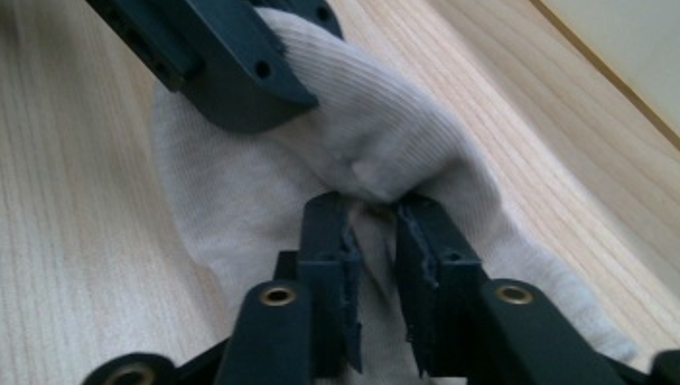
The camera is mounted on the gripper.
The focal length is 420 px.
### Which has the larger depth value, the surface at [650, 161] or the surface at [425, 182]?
the surface at [650, 161]

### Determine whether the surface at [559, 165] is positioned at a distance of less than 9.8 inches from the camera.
yes

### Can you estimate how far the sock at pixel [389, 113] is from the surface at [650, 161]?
about 4.6 inches

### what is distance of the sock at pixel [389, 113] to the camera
about 2.8 inches

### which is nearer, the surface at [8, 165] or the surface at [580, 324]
the surface at [580, 324]

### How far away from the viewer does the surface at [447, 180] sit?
about 3.3 inches

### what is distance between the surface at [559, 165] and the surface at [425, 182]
about 2.9 inches

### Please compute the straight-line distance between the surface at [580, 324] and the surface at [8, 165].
about 6.3 inches

